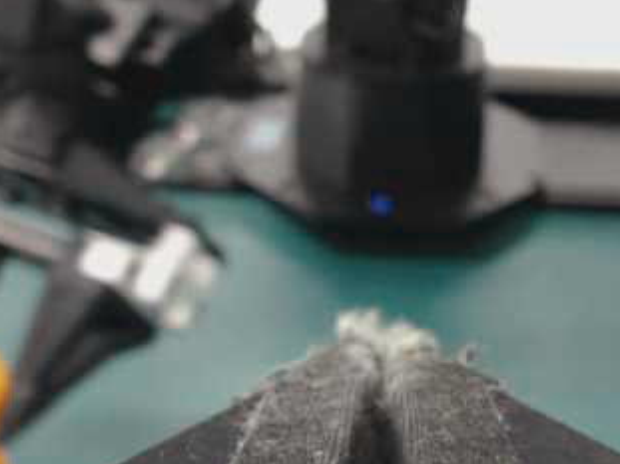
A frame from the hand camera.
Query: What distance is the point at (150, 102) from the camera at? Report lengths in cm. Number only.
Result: 55
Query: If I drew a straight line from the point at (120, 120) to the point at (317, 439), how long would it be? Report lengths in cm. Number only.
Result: 46
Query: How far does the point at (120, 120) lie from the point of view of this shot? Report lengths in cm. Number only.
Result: 54
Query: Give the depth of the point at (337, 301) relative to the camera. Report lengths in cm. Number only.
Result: 75
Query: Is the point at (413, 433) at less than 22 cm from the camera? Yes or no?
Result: Yes.
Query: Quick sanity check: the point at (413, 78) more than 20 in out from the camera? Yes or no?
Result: Yes.
